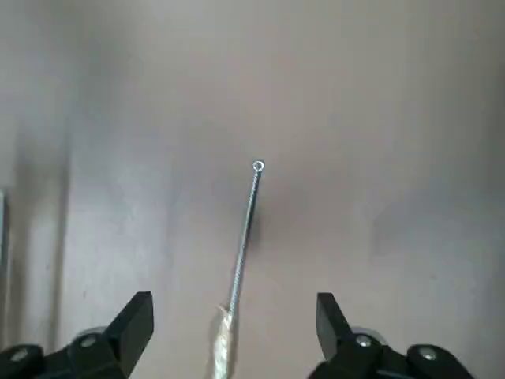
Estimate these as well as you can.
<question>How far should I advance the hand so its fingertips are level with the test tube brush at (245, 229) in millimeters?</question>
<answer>47</answer>
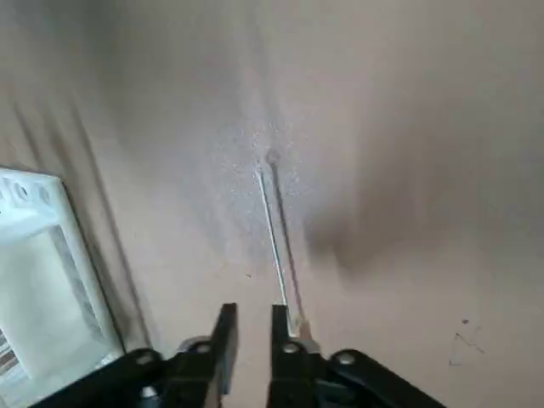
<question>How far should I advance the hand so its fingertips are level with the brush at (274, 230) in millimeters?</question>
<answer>26</answer>
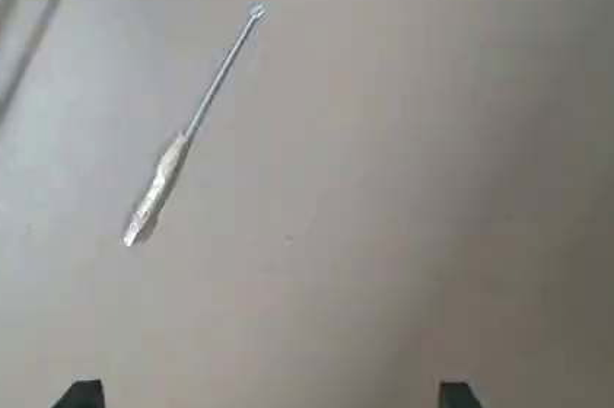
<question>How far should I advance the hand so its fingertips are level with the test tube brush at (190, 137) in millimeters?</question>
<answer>262</answer>
